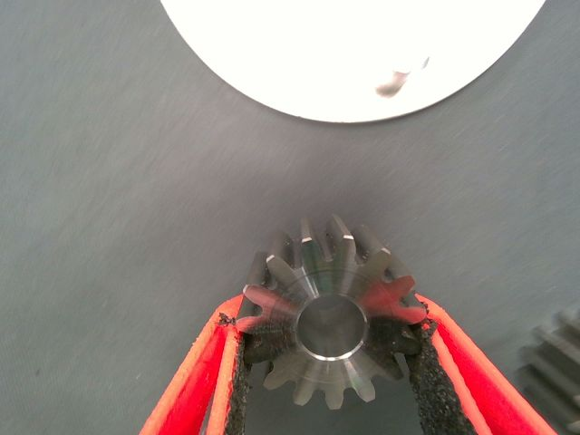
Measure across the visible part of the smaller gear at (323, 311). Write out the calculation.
Actual span ≈ 3.7 cm
Edge pixels: (273, 245), (373, 376)
Span in pixels = √((373 - 273)² + (376 - 245)²) = 165 px
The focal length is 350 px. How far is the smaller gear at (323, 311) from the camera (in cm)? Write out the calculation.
Depth = focal length · actual span / span in pixels = 350 · 3.7 / 165 = 7.8 cm
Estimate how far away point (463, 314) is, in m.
0.137
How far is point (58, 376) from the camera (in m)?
0.141
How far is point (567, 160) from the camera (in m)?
0.134
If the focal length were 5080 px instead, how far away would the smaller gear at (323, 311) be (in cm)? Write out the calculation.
Depth = focal length · actual span / span in pixels = 5080 · 3.7 / 165 = 113.9 cm
